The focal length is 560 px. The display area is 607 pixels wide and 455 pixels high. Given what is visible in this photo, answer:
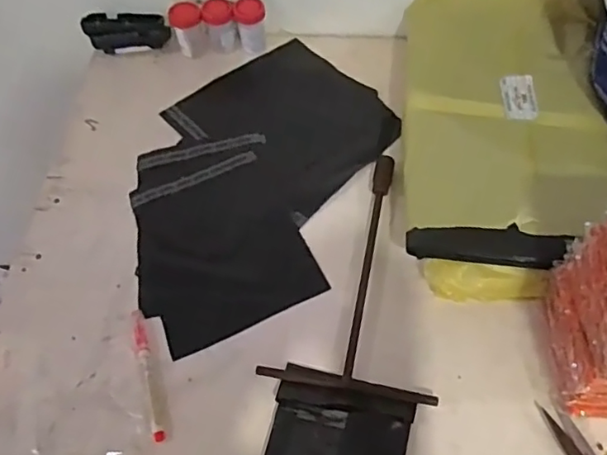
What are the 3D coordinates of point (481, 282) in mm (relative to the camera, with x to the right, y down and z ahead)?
(198, 60, 610)

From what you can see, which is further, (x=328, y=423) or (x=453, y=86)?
(x=453, y=86)

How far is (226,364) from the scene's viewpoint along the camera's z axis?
23.03 inches

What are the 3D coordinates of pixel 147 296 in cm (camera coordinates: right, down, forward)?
(-17.3, 7.8, 63.6)

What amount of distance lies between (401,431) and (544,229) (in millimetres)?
256

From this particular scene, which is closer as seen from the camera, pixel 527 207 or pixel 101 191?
pixel 527 207

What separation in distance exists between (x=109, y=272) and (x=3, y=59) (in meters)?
1.146

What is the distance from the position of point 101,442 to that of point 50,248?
0.241m

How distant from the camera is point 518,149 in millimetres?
648

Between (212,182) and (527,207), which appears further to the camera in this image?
(212,182)

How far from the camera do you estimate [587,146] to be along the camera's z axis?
63.5 centimetres

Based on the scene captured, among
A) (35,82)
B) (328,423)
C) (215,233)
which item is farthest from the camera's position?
(35,82)

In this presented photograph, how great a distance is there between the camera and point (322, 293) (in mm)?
628

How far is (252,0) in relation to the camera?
797 millimetres

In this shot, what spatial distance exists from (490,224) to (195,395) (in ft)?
1.170

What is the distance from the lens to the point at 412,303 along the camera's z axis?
615mm

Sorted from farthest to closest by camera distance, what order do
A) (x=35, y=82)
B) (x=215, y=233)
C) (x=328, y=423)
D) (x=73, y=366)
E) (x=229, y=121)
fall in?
(x=35, y=82)
(x=229, y=121)
(x=215, y=233)
(x=73, y=366)
(x=328, y=423)

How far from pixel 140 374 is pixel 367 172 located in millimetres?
350

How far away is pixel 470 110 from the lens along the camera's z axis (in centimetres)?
68.6

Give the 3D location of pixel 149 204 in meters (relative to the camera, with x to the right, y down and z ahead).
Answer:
(-0.189, -0.028, 0.711)

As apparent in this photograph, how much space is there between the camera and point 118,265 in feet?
2.140

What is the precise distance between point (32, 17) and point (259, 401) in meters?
1.371

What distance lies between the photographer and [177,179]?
729 mm
